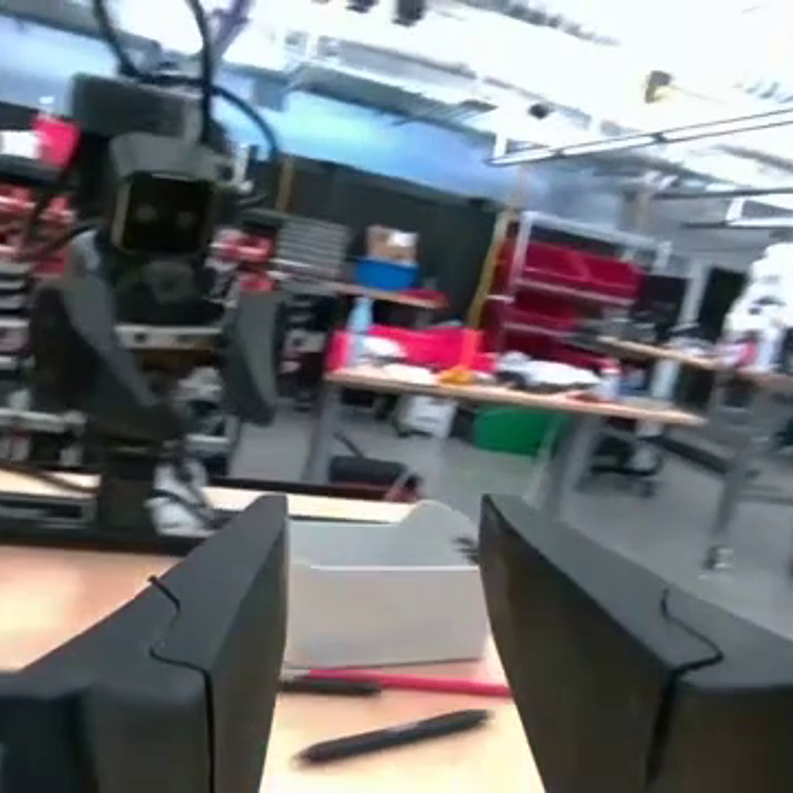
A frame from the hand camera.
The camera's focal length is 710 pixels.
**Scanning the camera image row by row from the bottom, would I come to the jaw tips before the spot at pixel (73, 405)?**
yes

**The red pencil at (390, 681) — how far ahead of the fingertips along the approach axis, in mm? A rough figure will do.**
295

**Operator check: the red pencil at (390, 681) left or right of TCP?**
right

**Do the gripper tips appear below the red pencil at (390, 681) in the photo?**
no

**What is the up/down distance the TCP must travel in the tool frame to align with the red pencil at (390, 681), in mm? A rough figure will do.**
298 down

